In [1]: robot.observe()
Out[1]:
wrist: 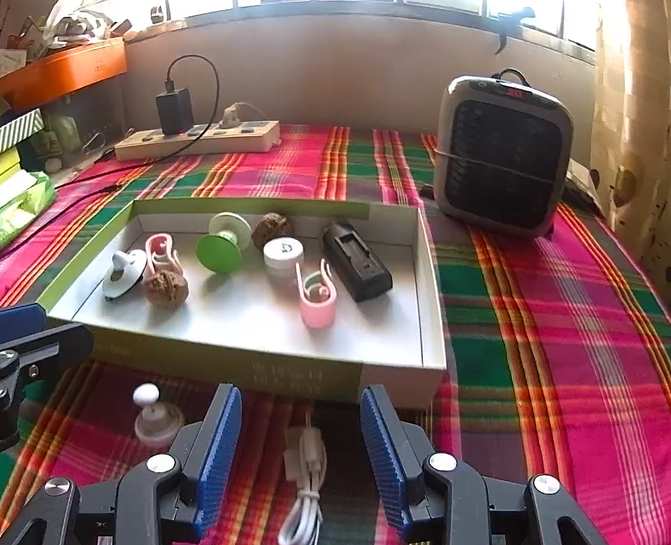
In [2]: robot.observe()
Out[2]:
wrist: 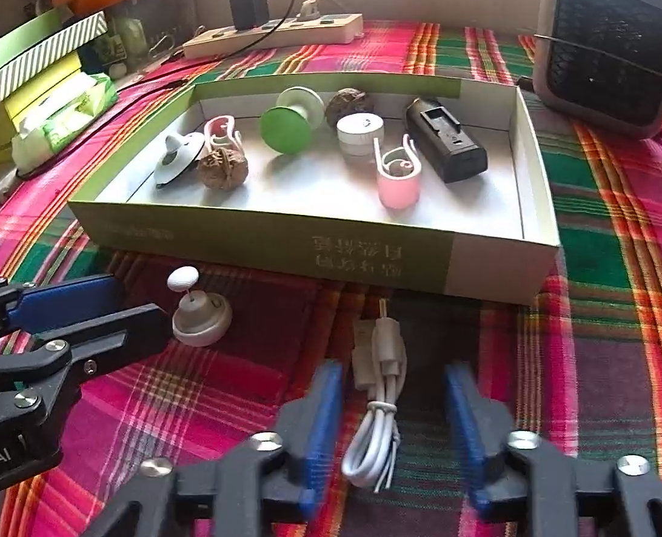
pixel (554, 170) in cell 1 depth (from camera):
24.6 cm.
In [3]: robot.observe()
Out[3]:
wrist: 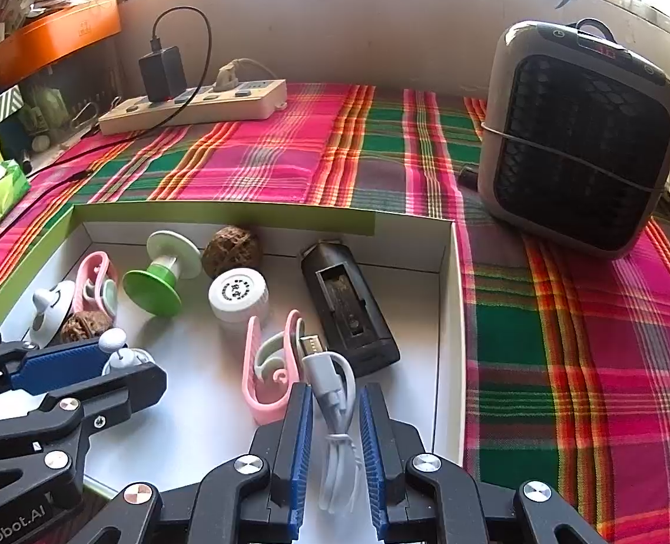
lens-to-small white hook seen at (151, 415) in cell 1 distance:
13.9 cm.
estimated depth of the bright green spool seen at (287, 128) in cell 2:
21.0 cm.
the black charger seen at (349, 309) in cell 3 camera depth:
14.5 cm.
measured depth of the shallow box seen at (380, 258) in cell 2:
13.6 cm.
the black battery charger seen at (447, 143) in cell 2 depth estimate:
18.0 cm.
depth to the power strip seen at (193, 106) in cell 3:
35.6 cm.
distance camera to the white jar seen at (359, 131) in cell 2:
19.8 cm.
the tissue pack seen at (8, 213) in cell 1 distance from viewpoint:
28.2 cm.
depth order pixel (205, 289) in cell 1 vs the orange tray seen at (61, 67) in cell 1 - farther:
The orange tray seen at (61, 67) in cell 1.
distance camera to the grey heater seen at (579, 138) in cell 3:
15.1 cm.
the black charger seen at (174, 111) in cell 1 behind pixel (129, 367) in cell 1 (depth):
26.9 cm.
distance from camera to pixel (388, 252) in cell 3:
18.0 cm.
